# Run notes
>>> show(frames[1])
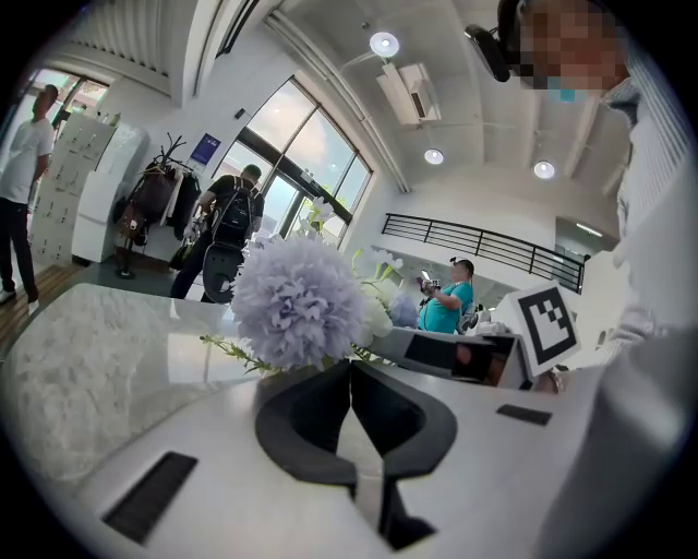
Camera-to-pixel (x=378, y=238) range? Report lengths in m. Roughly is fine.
5.7 meters

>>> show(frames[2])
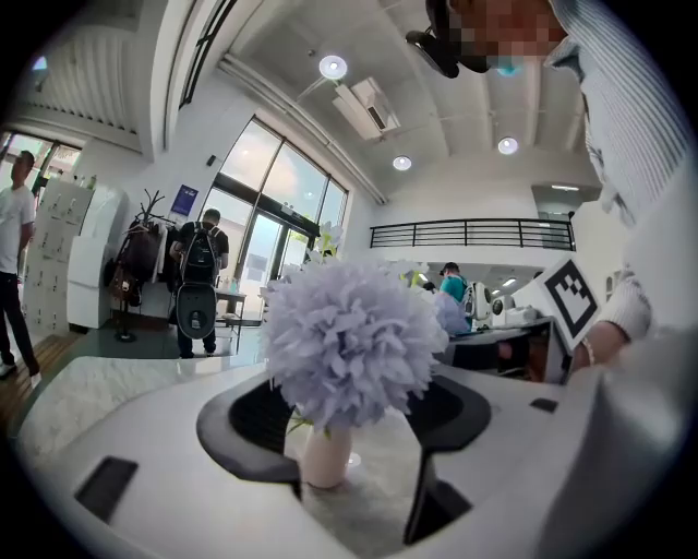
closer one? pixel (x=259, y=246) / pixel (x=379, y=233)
Pixel (x=259, y=246)

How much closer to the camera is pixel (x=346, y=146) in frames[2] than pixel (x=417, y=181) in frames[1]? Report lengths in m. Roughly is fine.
0.9 meters

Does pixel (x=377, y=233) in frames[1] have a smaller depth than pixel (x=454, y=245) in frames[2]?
No

